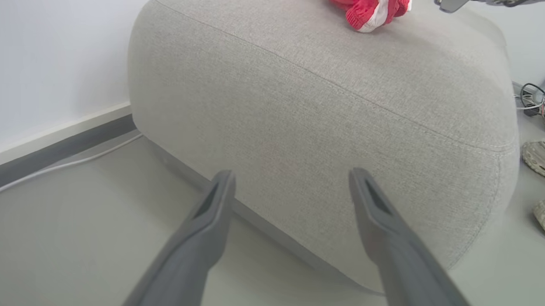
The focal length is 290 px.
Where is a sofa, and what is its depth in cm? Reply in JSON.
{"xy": [332, 108], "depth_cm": 29.3}
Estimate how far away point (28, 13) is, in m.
0.395
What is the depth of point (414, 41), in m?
0.373
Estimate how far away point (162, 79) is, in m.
0.400
